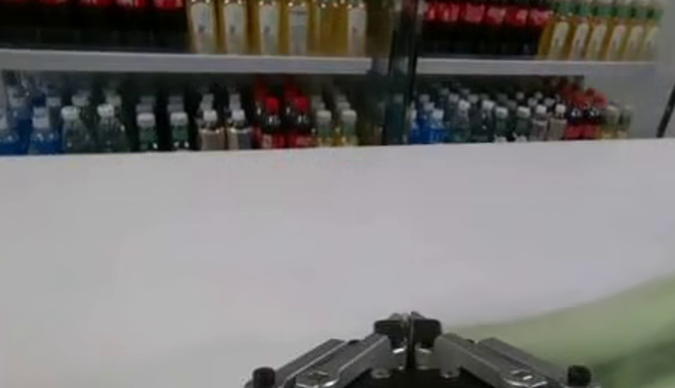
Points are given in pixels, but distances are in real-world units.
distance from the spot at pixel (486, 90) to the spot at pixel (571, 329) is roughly 141.8 cm
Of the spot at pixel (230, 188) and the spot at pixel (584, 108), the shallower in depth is the spot at pixel (230, 188).
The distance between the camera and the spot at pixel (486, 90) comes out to 160.9 cm.
